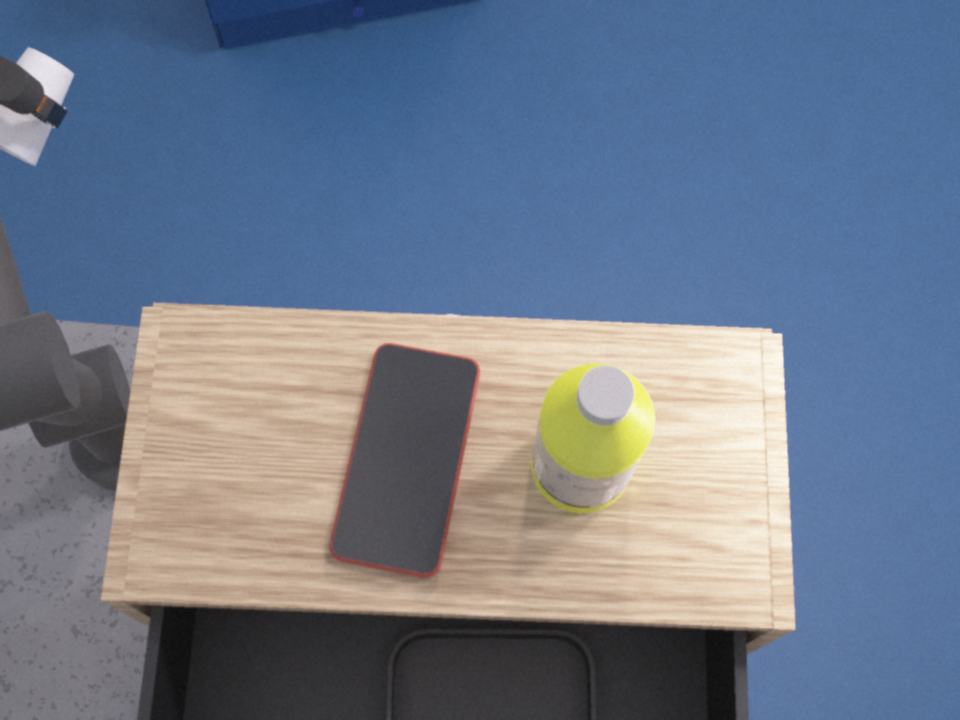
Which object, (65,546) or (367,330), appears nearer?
(367,330)

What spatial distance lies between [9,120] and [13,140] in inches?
0.87

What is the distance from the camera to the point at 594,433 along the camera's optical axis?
2.219 ft

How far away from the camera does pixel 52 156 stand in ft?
8.30

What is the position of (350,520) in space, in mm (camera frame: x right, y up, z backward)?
(-82, -101, -779)

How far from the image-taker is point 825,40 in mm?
2653

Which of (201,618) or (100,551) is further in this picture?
(100,551)

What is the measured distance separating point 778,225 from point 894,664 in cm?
88.0

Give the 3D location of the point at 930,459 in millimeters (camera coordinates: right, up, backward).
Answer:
(855, -189, -2340)

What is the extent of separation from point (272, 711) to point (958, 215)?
206.0cm

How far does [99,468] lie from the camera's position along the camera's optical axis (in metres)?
1.35

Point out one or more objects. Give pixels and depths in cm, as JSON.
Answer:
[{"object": "bottle", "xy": [590, 437], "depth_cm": 67.9}]

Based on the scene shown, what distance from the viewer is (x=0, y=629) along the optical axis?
4.334 feet

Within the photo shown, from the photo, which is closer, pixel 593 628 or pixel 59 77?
pixel 593 628

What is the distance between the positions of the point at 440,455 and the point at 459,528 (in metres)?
0.05

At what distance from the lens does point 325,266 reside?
245.6cm

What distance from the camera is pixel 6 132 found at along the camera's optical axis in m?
1.36

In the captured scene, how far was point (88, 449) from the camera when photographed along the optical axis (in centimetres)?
130.6
